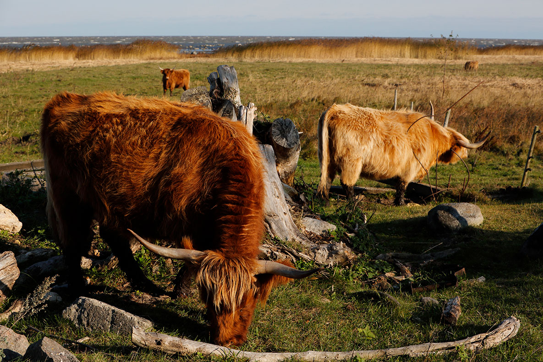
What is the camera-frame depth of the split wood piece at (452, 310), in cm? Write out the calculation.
Opposite edges: (456, 296), (451, 324)
Actual size parallel to the image plane: about 27.6 cm
Size in the image = sqrt((456 - 451)^2 + (324 - 296)^2) = 28 px
Focal length: about 400 px
Depth = focal length * actual size / size in the image = 400 * 27.6 / 28 = 394.3 cm
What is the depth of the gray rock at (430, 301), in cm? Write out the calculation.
Opposite edges: (420, 301), (438, 301)
Actual size parallel to the image plane: about 18.2 cm
Size in the image = 438 - 420 = 18 px
Depth = focal length * actual size / size in the image = 400 * 18.2 / 18 = 404.4 cm
